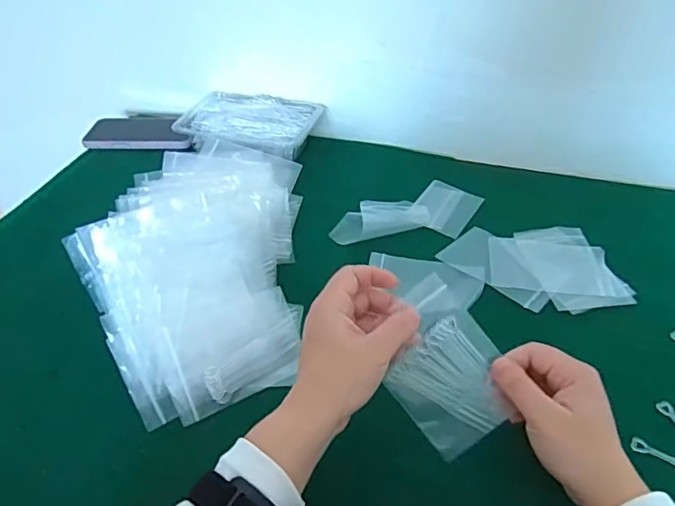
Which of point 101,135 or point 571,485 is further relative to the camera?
point 101,135

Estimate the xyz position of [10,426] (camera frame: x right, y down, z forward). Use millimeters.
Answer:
(-383, 203, 627)

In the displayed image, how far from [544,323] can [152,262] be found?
36.4cm

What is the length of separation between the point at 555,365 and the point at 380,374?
0.12m

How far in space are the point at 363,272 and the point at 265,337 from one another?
0.422ft

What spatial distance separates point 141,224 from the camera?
49.6 cm

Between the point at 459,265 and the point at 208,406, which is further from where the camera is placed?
the point at 459,265

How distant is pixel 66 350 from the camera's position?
0.68 metres

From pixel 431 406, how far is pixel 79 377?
51.2 cm

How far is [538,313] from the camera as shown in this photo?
1.687 ft

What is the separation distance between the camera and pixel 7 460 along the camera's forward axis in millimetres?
631

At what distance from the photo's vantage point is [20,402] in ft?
2.08

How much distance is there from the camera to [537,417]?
1.182 ft

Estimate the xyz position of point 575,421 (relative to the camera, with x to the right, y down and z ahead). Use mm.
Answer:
(155, 109, 348)

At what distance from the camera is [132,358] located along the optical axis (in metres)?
0.43

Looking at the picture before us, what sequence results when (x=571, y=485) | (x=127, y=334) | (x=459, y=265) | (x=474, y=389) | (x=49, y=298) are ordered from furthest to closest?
(x=49, y=298), (x=459, y=265), (x=127, y=334), (x=474, y=389), (x=571, y=485)

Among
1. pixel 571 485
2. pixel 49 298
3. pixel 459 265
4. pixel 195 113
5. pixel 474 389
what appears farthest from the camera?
pixel 195 113

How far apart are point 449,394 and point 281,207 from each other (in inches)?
10.33

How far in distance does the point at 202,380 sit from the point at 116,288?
4.20 inches

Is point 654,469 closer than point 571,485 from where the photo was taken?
No

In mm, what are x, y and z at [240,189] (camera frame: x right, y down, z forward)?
(-101, -66, 555)

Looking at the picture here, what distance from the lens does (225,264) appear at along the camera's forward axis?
484mm

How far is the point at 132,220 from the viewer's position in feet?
1.66
